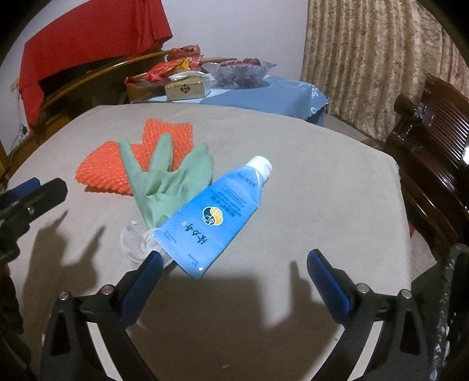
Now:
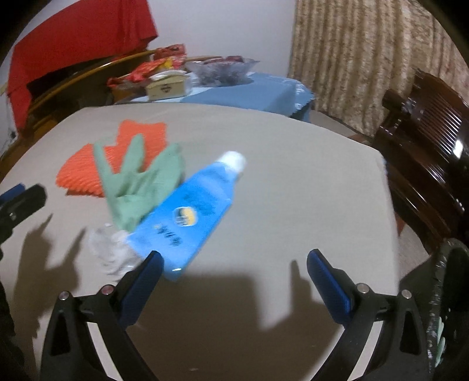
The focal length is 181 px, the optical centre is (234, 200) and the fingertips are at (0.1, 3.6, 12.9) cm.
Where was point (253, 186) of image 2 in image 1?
[277, 190]
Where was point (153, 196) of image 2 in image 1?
[184, 195]
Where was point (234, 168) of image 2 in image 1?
[262, 173]
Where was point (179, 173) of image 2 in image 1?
[211, 173]
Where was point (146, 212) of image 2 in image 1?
[176, 210]
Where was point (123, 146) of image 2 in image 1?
[150, 144]
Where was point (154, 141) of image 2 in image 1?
[181, 141]
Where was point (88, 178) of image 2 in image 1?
[111, 176]
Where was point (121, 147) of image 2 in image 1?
[148, 145]
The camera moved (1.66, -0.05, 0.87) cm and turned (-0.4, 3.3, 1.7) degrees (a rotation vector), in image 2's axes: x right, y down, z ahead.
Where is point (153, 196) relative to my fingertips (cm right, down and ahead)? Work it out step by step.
Match in image 1: (184, 195)
Lens distortion: too large to triangulate
Estimated depth ≈ 14.8 cm
Right of the camera ≈ -7.2 cm
Down from the camera ≈ -0.3 cm
From the fingertips = (right, down, depth) - fingertips = (-7.2, -0.3, 14.8) - (0.1, 3.6, 12.9) = (-7.3, -3.9, 1.9) cm
Between the fingers? no
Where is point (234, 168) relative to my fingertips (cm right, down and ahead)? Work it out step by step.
Match in image 1: (262, 173)
Lens distortion: small
Without the rotation = (262, 173) rotated by (0.4, -3.3, -1.7) degrees = (251, 171)
Shift in x = 251 - 234 = 17 px
Pixels from centre = 251 - 234 = 17 px
Depth = (focal length · move right - pixels from centre · move ahead) / shift = (181 · 1.66 - 17 · 0.87) / 17 = (300.46 - 14.79) / 17 = 285.67 / 17 = 16.8 cm
Right of the camera = (x - centre x) · depth / focal length = (234 - 234) · 16.8 / 181 = 0.0 cm
Down from the camera = (y - centre y) · depth / focal length = (168 - 200) · 16.8 / 181 = -3.0 cm
From the fingertips = (right, down, depth) - fingertips = (0.0, -3.0, 16.8) - (0.1, 3.6, 12.9) = (-0.1, -6.6, 3.9) cm
Between the fingers? no
